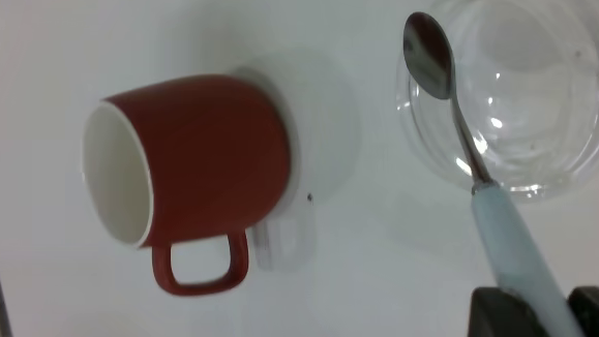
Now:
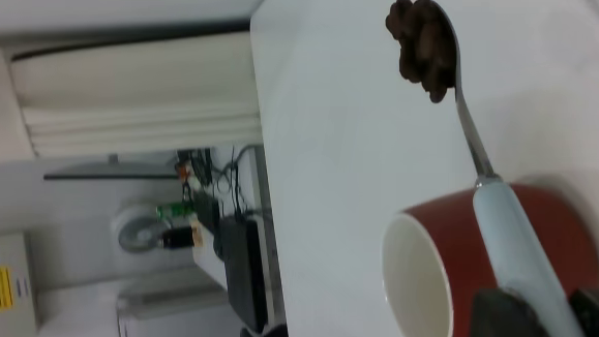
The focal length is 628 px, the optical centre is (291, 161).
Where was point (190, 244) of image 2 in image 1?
out of view
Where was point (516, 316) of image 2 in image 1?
on the gripper
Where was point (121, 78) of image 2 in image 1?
out of view
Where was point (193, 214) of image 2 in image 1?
out of view
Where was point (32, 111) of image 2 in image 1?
out of view
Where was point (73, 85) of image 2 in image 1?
out of view
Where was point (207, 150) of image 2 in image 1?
out of view
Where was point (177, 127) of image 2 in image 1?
out of view
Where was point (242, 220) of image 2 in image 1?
out of view
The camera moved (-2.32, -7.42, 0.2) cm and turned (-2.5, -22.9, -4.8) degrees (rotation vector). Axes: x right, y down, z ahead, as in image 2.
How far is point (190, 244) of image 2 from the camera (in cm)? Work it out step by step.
In image 1: out of view, so can't triangulate
Depth by eye ≈ 229.7 cm
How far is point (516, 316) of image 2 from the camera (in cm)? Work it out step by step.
In image 1: it moves with the camera, so can't triangulate
Depth by eye ≈ 10.9 cm
